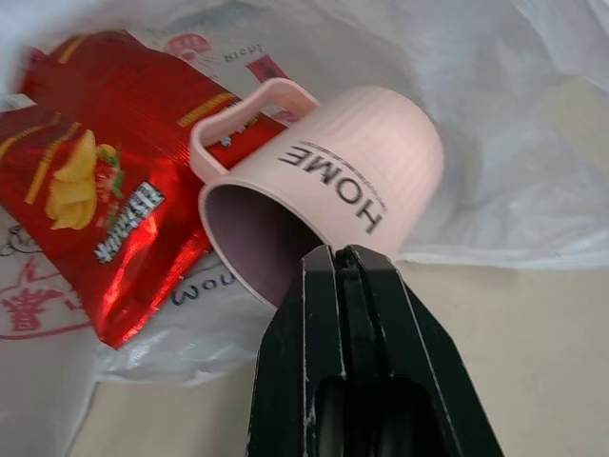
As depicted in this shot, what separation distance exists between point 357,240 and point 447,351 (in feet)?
0.219

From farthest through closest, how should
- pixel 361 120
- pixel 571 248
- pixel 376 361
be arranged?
pixel 571 248 > pixel 361 120 > pixel 376 361

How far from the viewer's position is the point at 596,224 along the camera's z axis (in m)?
0.208

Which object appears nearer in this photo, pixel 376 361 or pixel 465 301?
pixel 376 361

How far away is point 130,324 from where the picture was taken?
15.8 centimetres

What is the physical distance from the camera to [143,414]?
13.8 cm

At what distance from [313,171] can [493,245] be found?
12.3 centimetres

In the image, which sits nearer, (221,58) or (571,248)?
(571,248)

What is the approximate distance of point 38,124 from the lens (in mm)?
183

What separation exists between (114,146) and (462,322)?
0.580 feet

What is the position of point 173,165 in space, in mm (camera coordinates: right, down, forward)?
(-53, -26, 159)

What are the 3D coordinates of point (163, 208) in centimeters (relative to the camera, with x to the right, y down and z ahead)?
(-5.7, -0.8, 15.8)

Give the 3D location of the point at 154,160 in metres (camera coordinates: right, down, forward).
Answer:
(-0.061, -0.029, 0.160)

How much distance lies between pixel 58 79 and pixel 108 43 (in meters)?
0.033

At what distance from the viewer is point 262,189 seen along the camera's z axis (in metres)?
0.118

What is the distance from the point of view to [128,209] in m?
0.159

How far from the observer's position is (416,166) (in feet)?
0.510

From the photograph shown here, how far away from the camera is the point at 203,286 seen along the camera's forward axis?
0.171 metres

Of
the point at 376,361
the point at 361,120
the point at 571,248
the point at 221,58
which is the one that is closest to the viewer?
the point at 376,361

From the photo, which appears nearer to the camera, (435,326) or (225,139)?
(435,326)

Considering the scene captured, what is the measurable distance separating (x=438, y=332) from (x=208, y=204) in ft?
0.359

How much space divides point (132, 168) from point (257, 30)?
0.218 metres

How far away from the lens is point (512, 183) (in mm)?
225
